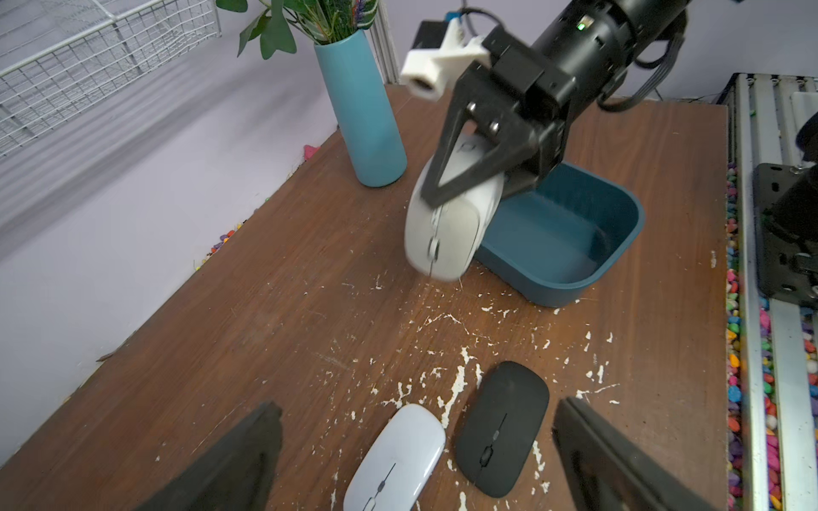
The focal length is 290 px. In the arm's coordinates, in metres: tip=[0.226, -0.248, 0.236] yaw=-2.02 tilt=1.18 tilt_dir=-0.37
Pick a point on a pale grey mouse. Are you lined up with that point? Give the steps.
Pale grey mouse: at (442, 238)
Spot straight below the gripper: (460, 472)
Error right in the picture ≈ 0.013 m (measured in the arm's xy plane; from this camera angle, the point appears left of the landing spot)
Error up in the picture ≈ 0.112 m
Picture right, in the arm's axes = (cos(yaw), sin(yaw)) = (cos(-2.02), sin(-2.02)) = (-0.434, -0.901)
Picture up, in the arm's axes = (-sin(yaw), cos(yaw)) = (0.901, -0.434)
Move = error right * picture right + error up * picture up = 0.013 * (-0.434, -0.901) + 0.112 * (0.901, -0.434) = (0.095, -0.060) m
New position = tip + move = (0.226, -0.248) + (0.095, -0.060) = (0.321, -0.308) m
Distance to move = sqrt(0.095^2 + (-0.060)^2) = 0.112 m
Lined up (within 0.02 m)? 0.112 >= 0.02, so no
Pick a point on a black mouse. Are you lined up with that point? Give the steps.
Black mouse: at (502, 429)
Spot straight below the gripper: (460, 472)
Error right in the picture ≈ 0.041 m
Error up in the picture ≈ 0.028 m
Picture right, in the arm's axes = (cos(yaw), sin(yaw)) = (cos(-2.02), sin(-2.02)) = (-0.434, -0.901)
Picture up, in the arm's axes = (-sin(yaw), cos(yaw)) = (0.901, -0.434)
Move = error right * picture right + error up * picture up = 0.041 * (-0.434, -0.901) + 0.028 * (0.901, -0.434) = (0.007, -0.049) m
New position = tip + move = (0.226, -0.248) + (0.007, -0.049) = (0.233, -0.297) m
Distance to move = sqrt(0.007^2 + (-0.049)^2) = 0.049 m
Lined up (within 0.02 m)? 0.049 >= 0.02, so no
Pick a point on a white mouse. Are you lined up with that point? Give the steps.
White mouse: at (394, 460)
Spot straight below the gripper: (460, 472)
Error right in the picture ≈ -0.059 m
Error up in the picture ≈ 0.009 m
Picture right, in the arm's axes = (cos(yaw), sin(yaw)) = (cos(-2.02), sin(-2.02)) = (-0.434, -0.901)
Picture up, in the arm's axes = (-sin(yaw), cos(yaw)) = (0.901, -0.434)
Move = error right * picture right + error up * picture up = -0.059 * (-0.434, -0.901) + 0.009 * (0.901, -0.434) = (0.034, 0.049) m
New position = tip + move = (0.226, -0.248) + (0.034, 0.049) = (0.260, -0.199) m
Distance to move = sqrt(0.034^2 + 0.049^2) = 0.060 m
Lined up (within 0.02 m)? 0.060 >= 0.02, so no
